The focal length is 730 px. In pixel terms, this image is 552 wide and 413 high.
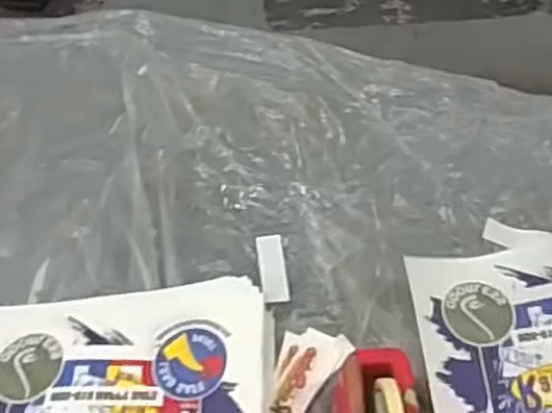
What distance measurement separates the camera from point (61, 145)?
3.295 feet

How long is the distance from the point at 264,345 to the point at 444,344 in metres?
0.189

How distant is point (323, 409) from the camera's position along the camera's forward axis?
2.548 feet

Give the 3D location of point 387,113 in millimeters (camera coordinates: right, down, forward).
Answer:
(161, -133, 1024)

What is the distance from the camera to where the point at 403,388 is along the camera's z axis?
68.0 centimetres

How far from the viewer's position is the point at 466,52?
1111 mm

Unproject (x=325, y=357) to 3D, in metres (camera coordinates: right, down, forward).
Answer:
(0.055, 0.161, 0.807)

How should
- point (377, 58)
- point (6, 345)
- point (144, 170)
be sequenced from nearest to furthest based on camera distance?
point (6, 345)
point (144, 170)
point (377, 58)

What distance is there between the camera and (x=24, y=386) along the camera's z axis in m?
0.796

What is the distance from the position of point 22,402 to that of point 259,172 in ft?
1.256

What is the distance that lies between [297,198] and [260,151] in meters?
0.094

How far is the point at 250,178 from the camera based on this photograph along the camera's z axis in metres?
0.964

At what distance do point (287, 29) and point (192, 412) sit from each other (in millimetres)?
649

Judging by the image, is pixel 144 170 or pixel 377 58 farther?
pixel 377 58

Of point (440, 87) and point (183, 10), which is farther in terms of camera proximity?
point (183, 10)

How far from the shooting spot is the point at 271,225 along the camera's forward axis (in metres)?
0.915

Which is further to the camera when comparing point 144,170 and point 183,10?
point 183,10

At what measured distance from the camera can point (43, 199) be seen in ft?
3.128

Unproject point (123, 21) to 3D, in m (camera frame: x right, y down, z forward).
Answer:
(-0.240, -0.293, 1.141)

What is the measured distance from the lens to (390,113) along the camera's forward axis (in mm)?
1025

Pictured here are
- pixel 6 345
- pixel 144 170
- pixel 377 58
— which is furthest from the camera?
pixel 377 58

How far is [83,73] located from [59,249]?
308 mm

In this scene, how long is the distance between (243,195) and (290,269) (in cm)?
13.1
